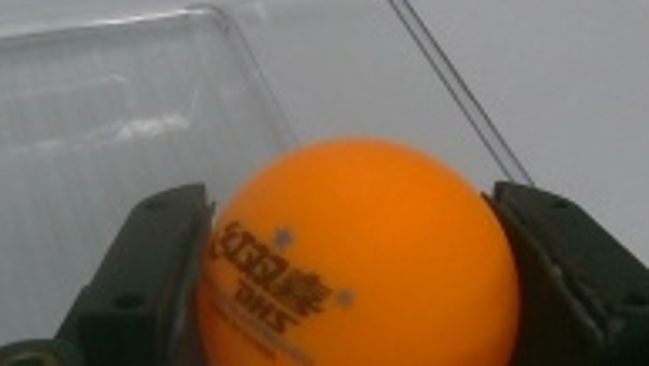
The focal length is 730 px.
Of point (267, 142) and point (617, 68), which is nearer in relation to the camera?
point (267, 142)

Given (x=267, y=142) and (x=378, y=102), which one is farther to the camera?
(x=378, y=102)

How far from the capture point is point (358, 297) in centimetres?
7.0

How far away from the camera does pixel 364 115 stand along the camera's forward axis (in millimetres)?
257

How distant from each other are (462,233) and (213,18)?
209 mm

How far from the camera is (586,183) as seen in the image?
267 millimetres

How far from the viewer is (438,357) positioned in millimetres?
71

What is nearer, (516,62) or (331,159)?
(331,159)

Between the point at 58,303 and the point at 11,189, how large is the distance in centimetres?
4.0

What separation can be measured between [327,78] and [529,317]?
0.194 meters

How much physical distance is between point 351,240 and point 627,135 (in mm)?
244

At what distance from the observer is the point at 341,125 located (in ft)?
0.825

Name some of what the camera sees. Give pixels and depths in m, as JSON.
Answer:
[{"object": "orange ball", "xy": [351, 297], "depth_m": 0.070}]

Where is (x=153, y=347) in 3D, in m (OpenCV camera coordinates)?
(-0.017, 0.016, 0.071)

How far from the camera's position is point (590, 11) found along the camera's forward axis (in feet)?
1.080

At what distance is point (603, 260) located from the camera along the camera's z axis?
0.238ft

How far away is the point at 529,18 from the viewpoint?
0.315 metres

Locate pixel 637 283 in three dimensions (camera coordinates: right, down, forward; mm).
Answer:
(28, 9, 68)
